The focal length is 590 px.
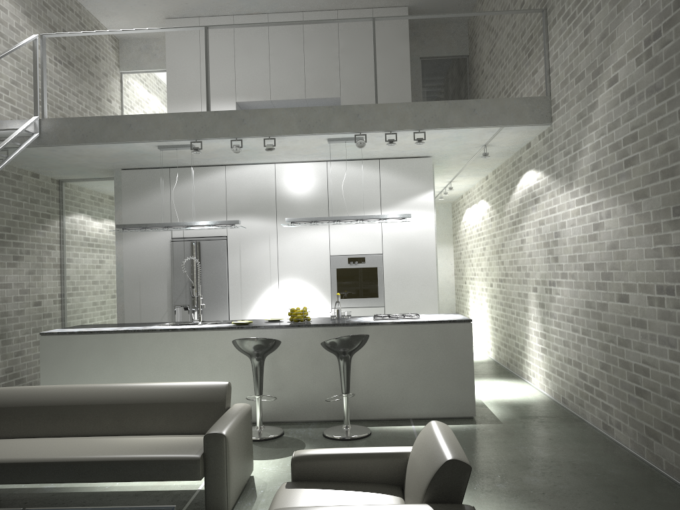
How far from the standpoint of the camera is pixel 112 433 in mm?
4198

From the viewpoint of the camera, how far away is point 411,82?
10.8 meters

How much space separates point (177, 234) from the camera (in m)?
7.93

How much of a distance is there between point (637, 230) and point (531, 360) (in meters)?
3.33

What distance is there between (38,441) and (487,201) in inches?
296

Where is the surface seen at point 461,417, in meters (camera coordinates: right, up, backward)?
(1.21, -1.62, -5.86)

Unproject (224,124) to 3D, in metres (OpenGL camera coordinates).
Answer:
(-1.26, 1.42, -6.42)

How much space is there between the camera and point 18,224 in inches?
300

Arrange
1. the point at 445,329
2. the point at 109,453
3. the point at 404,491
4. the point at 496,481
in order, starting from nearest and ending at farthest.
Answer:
the point at 404,491
the point at 109,453
the point at 496,481
the point at 445,329

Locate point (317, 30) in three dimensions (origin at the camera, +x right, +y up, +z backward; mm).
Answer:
(-393, 3853, -10094)

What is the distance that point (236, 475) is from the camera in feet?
12.3

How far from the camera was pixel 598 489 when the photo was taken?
389cm

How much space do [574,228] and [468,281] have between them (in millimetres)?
5985

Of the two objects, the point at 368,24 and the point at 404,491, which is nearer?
the point at 404,491

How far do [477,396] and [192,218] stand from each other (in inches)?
170

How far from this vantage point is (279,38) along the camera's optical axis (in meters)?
10.1

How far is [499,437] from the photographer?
16.9 ft

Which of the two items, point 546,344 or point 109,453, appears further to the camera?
point 546,344

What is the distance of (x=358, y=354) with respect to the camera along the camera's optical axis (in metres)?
5.89

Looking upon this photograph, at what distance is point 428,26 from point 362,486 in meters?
9.63

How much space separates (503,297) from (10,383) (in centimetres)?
675

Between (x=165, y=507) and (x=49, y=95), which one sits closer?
(x=165, y=507)

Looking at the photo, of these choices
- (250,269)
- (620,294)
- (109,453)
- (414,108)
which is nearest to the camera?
(109,453)
